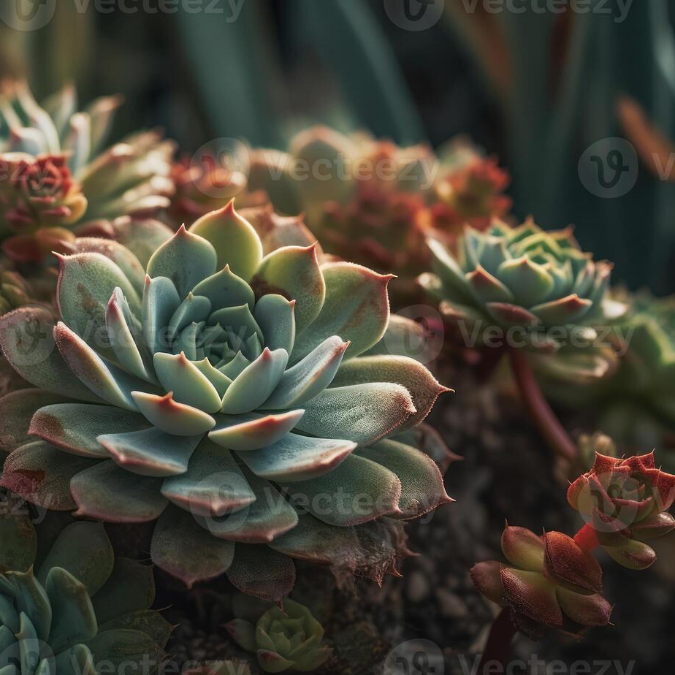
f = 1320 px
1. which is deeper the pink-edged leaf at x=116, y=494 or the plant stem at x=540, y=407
the plant stem
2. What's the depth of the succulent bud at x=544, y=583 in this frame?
34.9 cm
